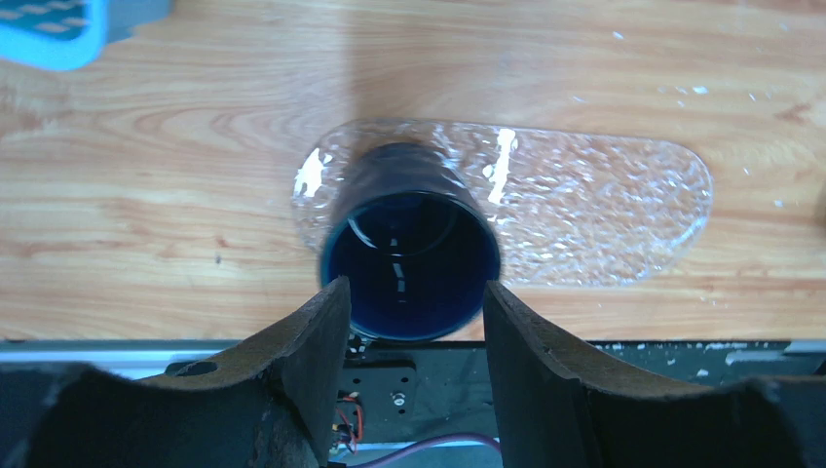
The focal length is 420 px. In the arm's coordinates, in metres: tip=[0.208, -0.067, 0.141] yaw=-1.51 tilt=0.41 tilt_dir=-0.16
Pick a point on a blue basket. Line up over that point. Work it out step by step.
Blue basket: pixel (56, 31)
Going straight down, the gripper lands at: (397, 164)
Gap right in the picture ≈ -0.129 m
Gap up in the picture ≈ 0.078 m
Picture right, in the arm's axes = (cos(yaw), sin(yaw)) = (cos(-1.51), sin(-1.51)) = (0.061, -0.998)
Picture up, in the arm's axes = (-sin(yaw), cos(yaw)) = (0.998, 0.061)
Move = gap right × picture right + gap up × picture up = -0.129 × (0.061, -0.998) + 0.078 × (0.998, 0.061) = (0.070, 0.134) m
Target = tip + move = (0.208, -0.067) + (0.070, 0.134) = (0.278, 0.067) m
Length of the move = √(0.070² + 0.134²) = 0.151 m
Already lined up (within 0.02 m)? 0.151 ≥ 0.02, so no
